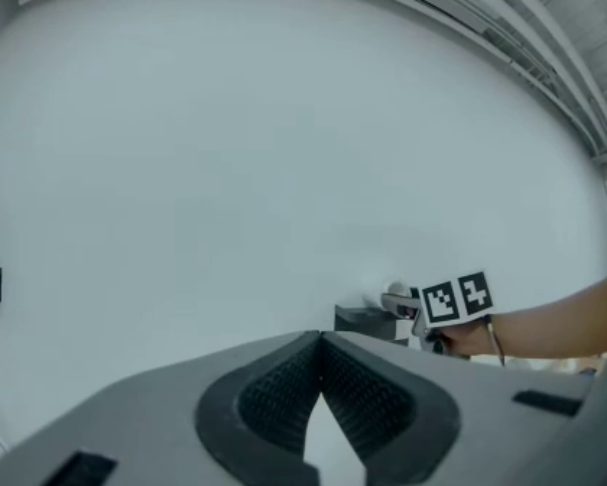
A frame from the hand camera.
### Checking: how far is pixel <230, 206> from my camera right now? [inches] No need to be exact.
About 19 inches.

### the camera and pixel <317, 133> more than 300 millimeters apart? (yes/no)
Yes.

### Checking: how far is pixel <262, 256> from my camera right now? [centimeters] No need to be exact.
About 48 centimeters.

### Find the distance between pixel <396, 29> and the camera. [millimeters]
About 670 millimeters.

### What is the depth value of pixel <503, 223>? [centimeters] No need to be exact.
About 66 centimeters.

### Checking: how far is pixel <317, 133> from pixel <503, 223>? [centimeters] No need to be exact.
About 78 centimeters.

